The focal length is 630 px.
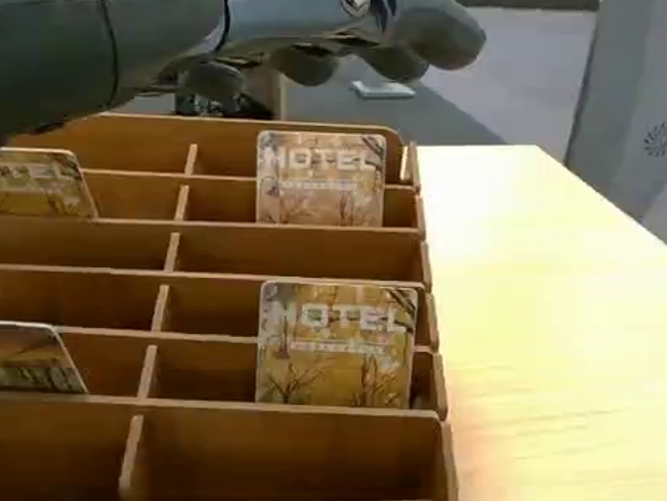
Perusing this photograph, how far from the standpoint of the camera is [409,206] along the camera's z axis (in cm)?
26.3

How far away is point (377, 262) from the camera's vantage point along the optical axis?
24.5 cm

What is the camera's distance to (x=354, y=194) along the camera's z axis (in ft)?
0.839

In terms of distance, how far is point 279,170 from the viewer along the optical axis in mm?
248

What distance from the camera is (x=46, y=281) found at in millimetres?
216

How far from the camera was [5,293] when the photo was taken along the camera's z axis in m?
0.217
